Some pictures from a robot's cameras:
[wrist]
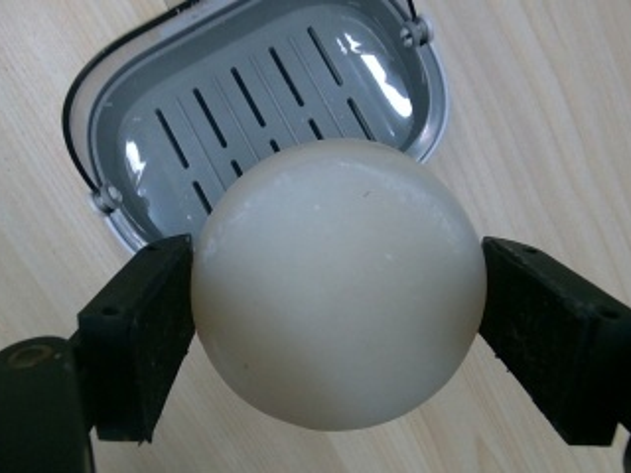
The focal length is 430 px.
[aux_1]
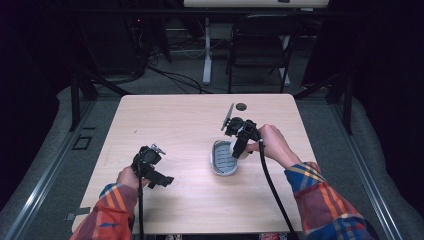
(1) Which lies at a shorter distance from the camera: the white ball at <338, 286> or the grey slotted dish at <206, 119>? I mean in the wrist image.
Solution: white ball
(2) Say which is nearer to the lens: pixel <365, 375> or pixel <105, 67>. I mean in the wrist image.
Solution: pixel <365, 375>
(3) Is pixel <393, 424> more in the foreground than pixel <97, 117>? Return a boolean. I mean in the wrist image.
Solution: false
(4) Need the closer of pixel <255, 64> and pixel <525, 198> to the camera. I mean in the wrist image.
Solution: pixel <255, 64>
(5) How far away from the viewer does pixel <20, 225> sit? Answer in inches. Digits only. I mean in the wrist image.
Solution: 7.5
